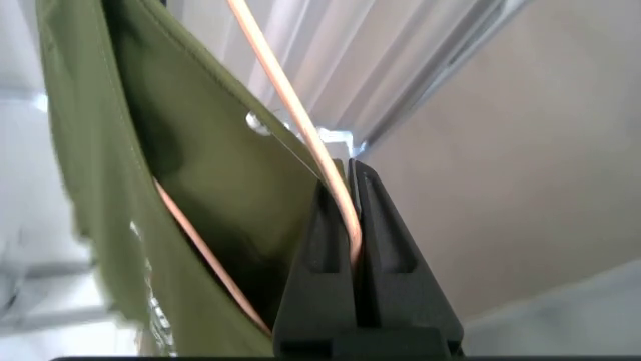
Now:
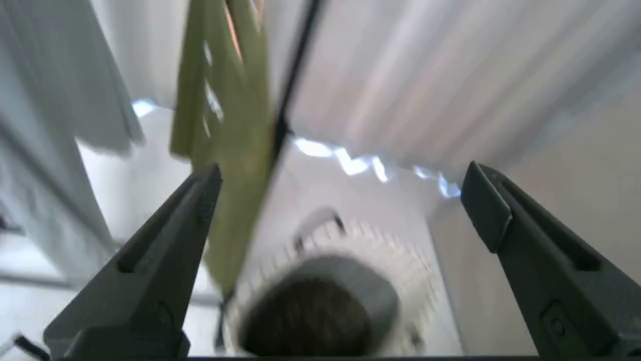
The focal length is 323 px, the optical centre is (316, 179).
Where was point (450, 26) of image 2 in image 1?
out of view
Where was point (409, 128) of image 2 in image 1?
[308, 93]
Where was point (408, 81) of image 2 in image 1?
[299, 46]
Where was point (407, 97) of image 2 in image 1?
[301, 62]
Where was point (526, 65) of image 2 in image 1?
[406, 24]
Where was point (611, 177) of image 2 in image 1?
[479, 124]
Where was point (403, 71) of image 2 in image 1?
[292, 36]
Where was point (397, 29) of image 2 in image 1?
out of view
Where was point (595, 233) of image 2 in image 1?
[471, 173]
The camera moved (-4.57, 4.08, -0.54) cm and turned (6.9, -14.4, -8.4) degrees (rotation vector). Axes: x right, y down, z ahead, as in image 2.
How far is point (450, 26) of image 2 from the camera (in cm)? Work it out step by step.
Same point in image 1: out of view, so can't triangulate
Estimated depth ≈ 104.8 cm
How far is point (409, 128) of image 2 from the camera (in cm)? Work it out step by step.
Same point in image 1: (308, 93)
Lens distortion: small
Without the rotation = (308, 93) rotated by (-6.9, 14.4, 8.4) degrees = (400, 137)
Disparity in x = 400 - 409 = -9 px, too small to triangulate
Estimated depth ≈ 142.5 cm
